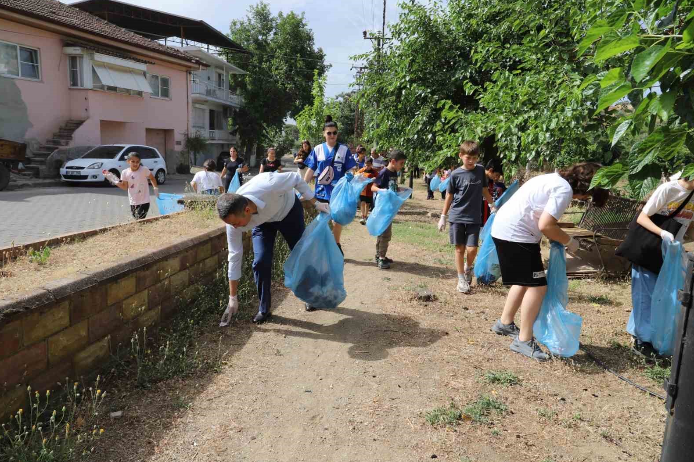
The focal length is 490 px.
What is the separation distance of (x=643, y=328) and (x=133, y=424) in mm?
3742

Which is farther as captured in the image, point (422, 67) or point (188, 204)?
point (422, 67)

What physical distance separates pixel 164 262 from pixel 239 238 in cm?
61

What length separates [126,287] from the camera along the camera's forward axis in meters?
3.42

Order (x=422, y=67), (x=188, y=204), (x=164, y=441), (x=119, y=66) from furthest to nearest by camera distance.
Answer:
(x=119, y=66), (x=422, y=67), (x=188, y=204), (x=164, y=441)

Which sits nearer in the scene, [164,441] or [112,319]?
[164,441]

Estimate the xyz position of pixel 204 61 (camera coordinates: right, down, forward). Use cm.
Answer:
(-977, -1164, 3395)

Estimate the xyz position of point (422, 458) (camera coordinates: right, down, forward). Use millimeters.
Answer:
(400, 1205, 2617)

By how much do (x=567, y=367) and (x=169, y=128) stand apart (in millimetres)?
23665

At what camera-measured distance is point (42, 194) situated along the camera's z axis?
12948 mm

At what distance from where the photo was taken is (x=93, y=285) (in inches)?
120

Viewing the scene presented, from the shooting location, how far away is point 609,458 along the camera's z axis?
263cm

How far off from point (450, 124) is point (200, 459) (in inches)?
286

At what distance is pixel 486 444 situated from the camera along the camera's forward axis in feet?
8.99

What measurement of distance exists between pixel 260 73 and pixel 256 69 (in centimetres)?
61

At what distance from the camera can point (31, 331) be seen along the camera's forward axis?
8.51 feet

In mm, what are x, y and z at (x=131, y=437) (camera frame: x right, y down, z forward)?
(-1186, 1135, 2722)

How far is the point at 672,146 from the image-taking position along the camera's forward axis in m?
1.86

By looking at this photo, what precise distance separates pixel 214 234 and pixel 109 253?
1229 millimetres

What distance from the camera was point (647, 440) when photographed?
9.24ft

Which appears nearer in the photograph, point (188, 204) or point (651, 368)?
point (651, 368)

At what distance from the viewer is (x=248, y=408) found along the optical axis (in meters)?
3.09

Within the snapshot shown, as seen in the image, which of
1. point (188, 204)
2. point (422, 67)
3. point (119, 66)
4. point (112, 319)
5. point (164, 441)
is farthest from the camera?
point (119, 66)
